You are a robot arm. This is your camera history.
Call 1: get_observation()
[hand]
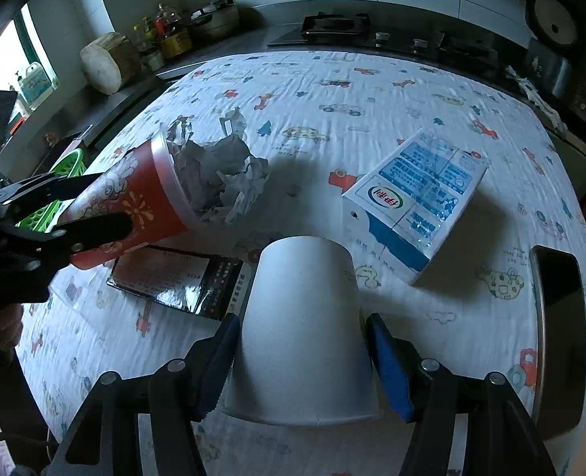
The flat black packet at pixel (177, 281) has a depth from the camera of 16 centimetres.
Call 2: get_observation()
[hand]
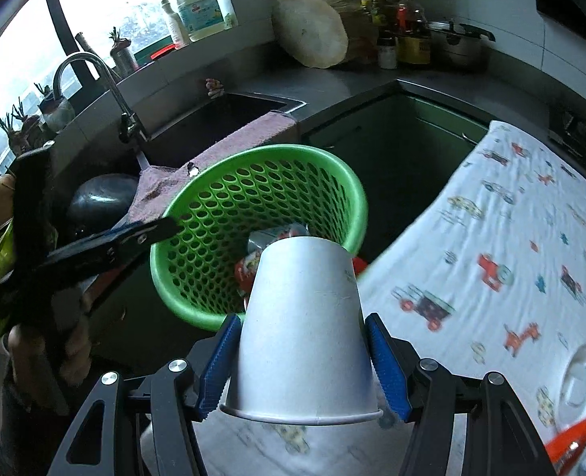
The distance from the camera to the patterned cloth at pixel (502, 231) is 20 centimetres.
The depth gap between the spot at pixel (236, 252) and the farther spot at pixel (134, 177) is 13 centimetres.
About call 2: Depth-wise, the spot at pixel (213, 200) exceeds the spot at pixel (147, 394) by 32 centimetres.
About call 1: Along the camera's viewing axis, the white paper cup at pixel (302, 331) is 9 centimetres out.
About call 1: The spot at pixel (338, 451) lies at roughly 10 centimetres from the camera.
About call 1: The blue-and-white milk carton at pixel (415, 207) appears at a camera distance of 13 centimetres.
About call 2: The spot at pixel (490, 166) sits 26 centimetres from the camera.
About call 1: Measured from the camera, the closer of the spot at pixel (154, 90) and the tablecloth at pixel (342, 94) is the tablecloth at pixel (342, 94).
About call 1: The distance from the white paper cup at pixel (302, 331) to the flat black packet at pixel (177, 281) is 11 centimetres.
